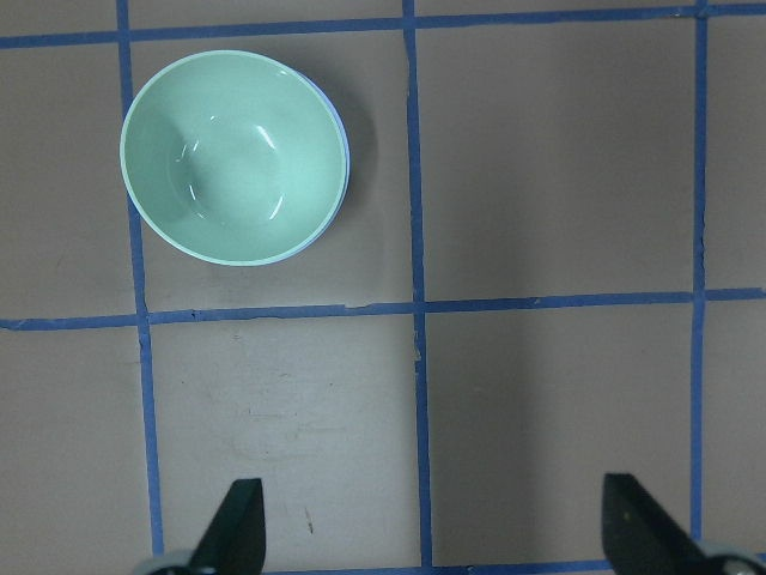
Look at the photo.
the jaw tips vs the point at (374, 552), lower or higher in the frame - higher
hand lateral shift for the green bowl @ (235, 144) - left by 14.1cm
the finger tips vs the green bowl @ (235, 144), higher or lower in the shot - lower
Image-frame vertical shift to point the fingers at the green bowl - up
